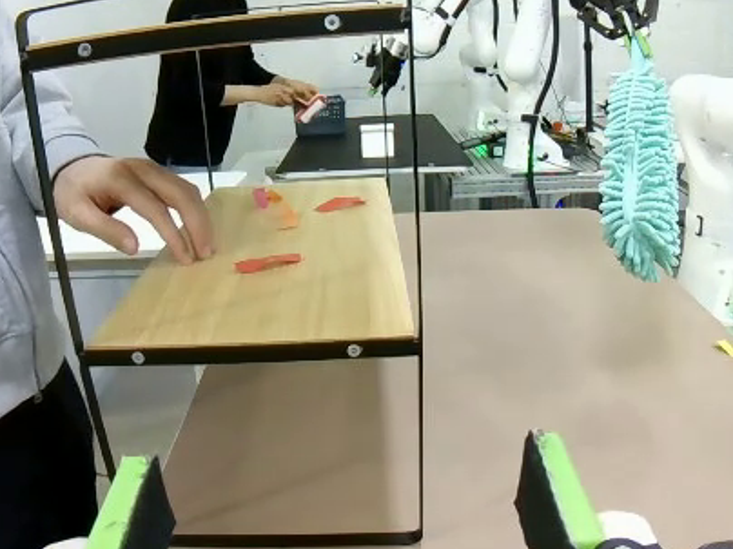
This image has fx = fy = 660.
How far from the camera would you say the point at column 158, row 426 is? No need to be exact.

207 cm

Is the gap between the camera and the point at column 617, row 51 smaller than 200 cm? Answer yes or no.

no

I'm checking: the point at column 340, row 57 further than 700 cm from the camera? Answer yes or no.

no

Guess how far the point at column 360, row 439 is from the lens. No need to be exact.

54 cm

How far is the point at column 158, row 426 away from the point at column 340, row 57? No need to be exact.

231 cm

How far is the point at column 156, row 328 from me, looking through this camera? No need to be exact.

39 cm

